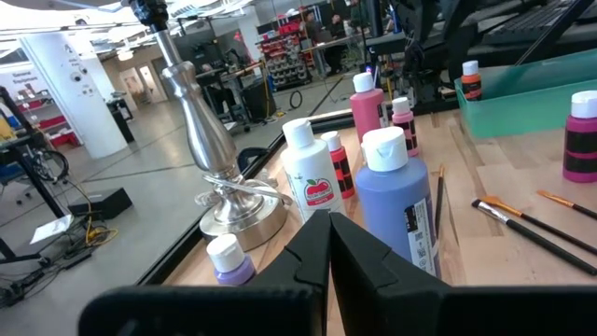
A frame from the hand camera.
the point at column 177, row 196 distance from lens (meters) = 2.51
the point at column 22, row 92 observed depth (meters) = 3.71
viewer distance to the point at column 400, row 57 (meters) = 0.71
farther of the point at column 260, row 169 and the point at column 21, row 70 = point at column 21, row 70
